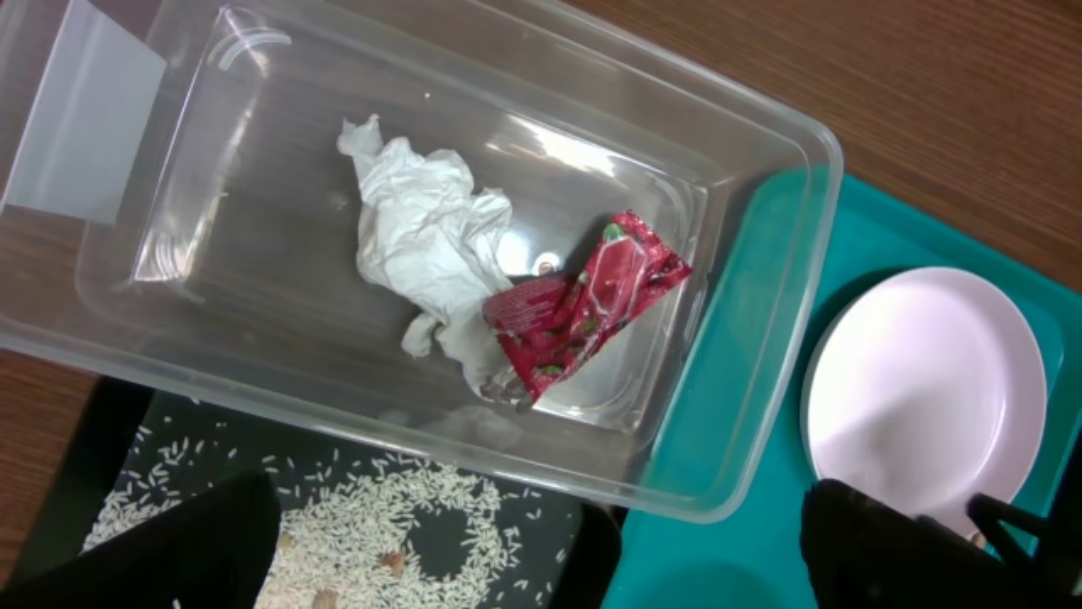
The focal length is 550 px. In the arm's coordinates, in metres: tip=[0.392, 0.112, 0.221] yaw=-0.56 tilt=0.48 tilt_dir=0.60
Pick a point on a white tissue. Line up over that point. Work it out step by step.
White tissue: at (430, 230)
Going straight down, the gripper lands at: (461, 361)
Offset right in the picture ≈ -0.018 m
Offset up in the picture ≈ 0.067 m
Picture right, in the arm's axes = (cos(yaw), sin(yaw)) = (cos(-0.56), sin(-0.56)) = (0.847, -0.531)
Picture up, in the arm's axes = (-sin(yaw), cos(yaw)) = (0.531, 0.847)
Move = offset right · picture right + offset up · picture up = -0.018 · (0.847, -0.531) + 0.067 · (0.531, 0.847) = (0.020, 0.066) m
Goal = tip + move = (0.392, 0.112) + (0.020, 0.066) = (0.412, 0.178) m
Distance to move = √(0.020² + 0.066²) = 0.069 m
Lined up before moving (within 0.02 m)? 0.069 ≥ 0.02, so no
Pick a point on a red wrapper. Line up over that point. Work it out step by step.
Red wrapper: at (558, 315)
Going straight down, the gripper lands at: (461, 361)
Offset right in the picture ≈ 0.050 m
Offset up in the picture ≈ 0.026 m
Picture right, in the arm's axes = (cos(yaw), sin(yaw)) = (cos(-0.56), sin(-0.56)) = (0.847, -0.531)
Picture up, in the arm's axes = (-sin(yaw), cos(yaw)) = (0.531, 0.847)
Move = offset right · picture right + offset up · picture up = 0.050 · (0.847, -0.531) + 0.026 · (0.531, 0.847) = (0.056, -0.005) m
Goal = tip + move = (0.392, 0.112) + (0.056, -0.005) = (0.448, 0.107) m
Distance to move = √(0.056² + (-0.005)²) = 0.056 m
Lined up before moving (within 0.02 m)? 0.056 ≥ 0.02, so no
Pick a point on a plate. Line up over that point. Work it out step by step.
Plate: at (925, 395)
Going straight down, the gripper lands at: (461, 361)
Offset right in the picture ≈ 0.319 m
Offset up in the picture ≈ -0.028 m
Picture right, in the arm's axes = (cos(yaw), sin(yaw)) = (cos(-0.56), sin(-0.56)) = (0.847, -0.531)
Picture up, in the arm's axes = (-sin(yaw), cos(yaw)) = (0.531, 0.847)
Move = offset right · picture right + offset up · picture up = 0.319 · (0.847, -0.531) + (-0.028) · (0.531, 0.847) = (0.255, -0.193) m
Goal = tip + move = (0.392, 0.112) + (0.255, -0.193) = (0.647, -0.081) m
Distance to move = √(0.255² + (-0.193)²) = 0.320 m
Lined up before moving (within 0.02 m)? 0.320 ≥ 0.02, so no
